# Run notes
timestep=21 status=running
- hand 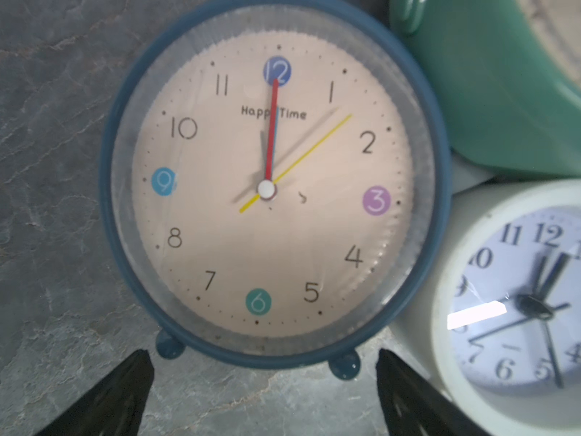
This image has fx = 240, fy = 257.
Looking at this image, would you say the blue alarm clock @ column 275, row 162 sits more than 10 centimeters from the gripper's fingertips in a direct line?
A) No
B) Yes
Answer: A
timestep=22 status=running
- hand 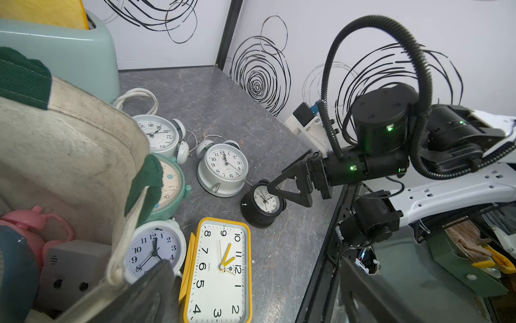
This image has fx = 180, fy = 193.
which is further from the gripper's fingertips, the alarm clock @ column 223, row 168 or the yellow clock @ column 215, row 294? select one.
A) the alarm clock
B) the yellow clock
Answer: A
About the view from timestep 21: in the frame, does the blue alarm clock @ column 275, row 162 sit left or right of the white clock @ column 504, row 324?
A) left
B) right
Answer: A
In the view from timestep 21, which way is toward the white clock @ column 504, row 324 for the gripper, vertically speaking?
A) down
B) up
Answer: B
